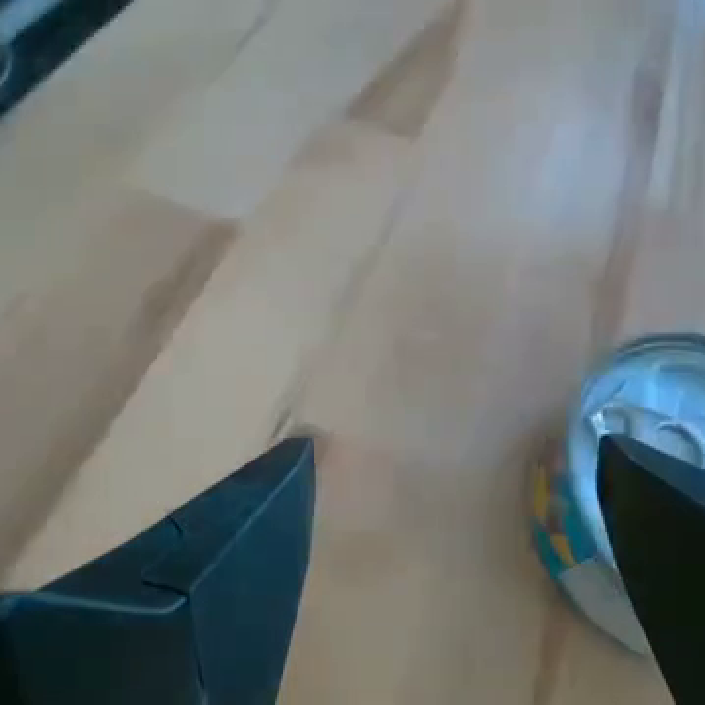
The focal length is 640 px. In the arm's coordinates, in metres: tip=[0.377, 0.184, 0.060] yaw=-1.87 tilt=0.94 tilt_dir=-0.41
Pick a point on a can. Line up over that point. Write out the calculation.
Can: pixel (682, 391)
Where the gripper would land: (405, 564)
Gap right in the image ≈ 0.073 m
Gap up in the image ≈ 0.042 m
Image right, in the arm's axes = (cos(yaw), sin(yaw)) = (cos(-1.87), sin(-1.87)) = (-0.295, -0.956)
Image up, in the arm's axes = (-sin(yaw), cos(yaw)) = (0.956, -0.295)
Move = gap right * image right + gap up * image up = 0.073 * (-0.295, -0.956) + 0.042 * (0.956, -0.295) = (0.019, -0.082) m
Goal = tip + move = (0.377, 0.184) + (0.019, -0.082) = (0.396, 0.102) m
Distance to move = sqrt(0.019^2 + (-0.082)^2) = 0.084 m
Lined up before moving (within 0.02 m)? 0.084 >= 0.02, so no
